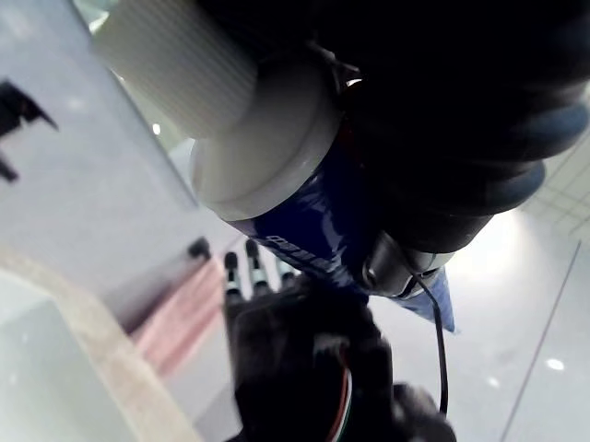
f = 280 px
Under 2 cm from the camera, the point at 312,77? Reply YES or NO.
NO
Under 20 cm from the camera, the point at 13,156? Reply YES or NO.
NO
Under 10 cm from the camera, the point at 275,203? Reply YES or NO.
YES
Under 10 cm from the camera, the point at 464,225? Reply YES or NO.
YES
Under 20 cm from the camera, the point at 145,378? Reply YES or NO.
NO
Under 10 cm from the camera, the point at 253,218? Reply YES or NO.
YES
